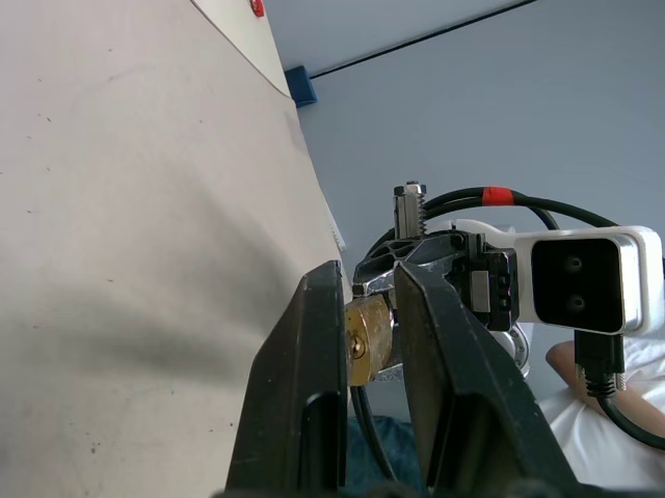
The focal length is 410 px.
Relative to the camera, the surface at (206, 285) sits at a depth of 8.4 inches.
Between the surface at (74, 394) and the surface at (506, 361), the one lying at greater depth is the surface at (74, 394).
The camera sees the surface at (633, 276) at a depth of 6.5 inches.
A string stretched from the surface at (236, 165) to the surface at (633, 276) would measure 10.4 inches.
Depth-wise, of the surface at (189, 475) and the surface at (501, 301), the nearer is the surface at (189, 475).
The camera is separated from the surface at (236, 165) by 12.7 inches.
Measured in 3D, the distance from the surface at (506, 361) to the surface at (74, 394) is 4.6 inches.
